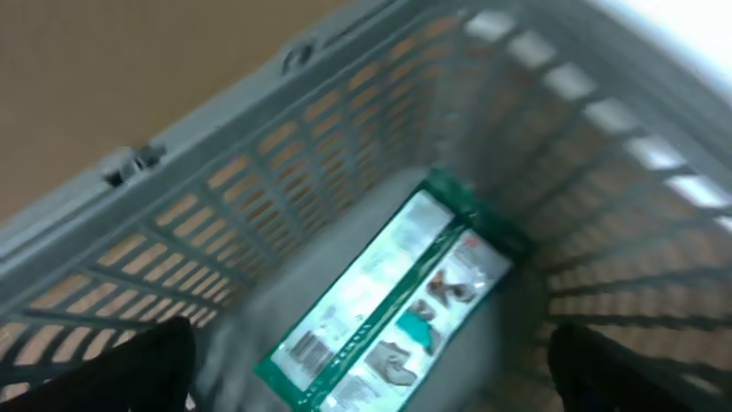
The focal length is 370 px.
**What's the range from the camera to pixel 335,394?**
Around 0.361 m.

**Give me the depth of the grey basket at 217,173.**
Around 0.217 m.

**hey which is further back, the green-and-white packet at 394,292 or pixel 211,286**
The green-and-white packet at 394,292.

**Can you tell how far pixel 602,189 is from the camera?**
Around 0.293 m.

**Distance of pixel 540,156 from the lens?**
Around 0.316 m.

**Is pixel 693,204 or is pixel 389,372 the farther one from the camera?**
Pixel 389,372.

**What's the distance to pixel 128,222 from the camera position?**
Around 0.197 m.

